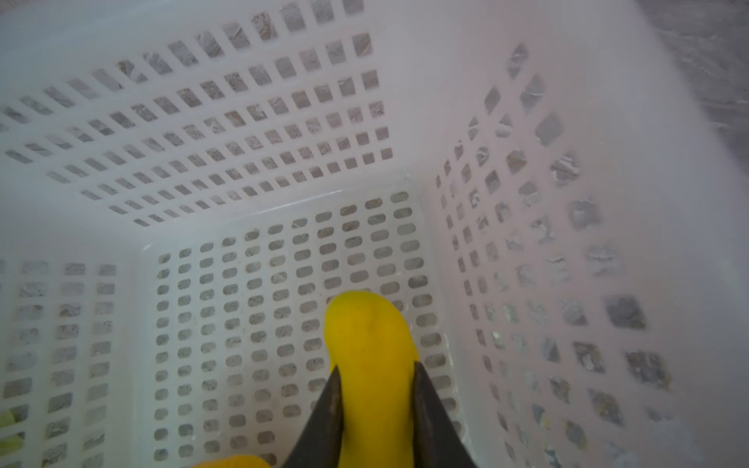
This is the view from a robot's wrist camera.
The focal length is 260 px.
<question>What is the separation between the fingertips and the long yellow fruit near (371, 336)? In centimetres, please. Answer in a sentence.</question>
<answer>That's about 2.2 centimetres.</answer>
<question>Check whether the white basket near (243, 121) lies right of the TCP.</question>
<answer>Nope.</answer>
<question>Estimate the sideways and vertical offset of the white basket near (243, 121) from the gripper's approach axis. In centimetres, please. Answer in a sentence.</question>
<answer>It's 5.7 centimetres left and 7.5 centimetres up in the gripper's frame.</answer>
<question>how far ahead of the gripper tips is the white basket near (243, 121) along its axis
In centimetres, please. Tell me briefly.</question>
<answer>About 6.2 centimetres, forward only.</answer>
